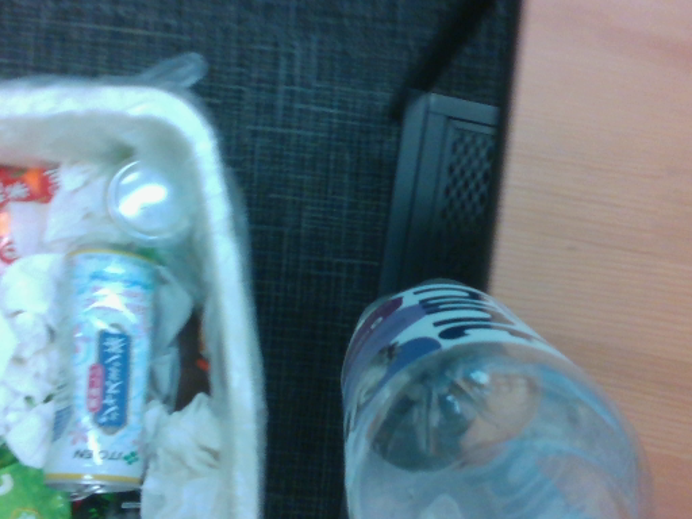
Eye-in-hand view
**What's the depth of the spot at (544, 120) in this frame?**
Roughly 364 mm.

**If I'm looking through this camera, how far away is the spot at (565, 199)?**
Roughly 366 mm.

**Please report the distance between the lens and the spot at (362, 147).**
Roughly 842 mm.

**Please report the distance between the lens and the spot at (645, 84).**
Roughly 370 mm.

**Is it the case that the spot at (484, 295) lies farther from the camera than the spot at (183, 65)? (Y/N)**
N.

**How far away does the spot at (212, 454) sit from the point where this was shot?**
Roughly 464 mm.

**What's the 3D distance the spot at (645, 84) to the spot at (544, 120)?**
Roughly 49 mm.

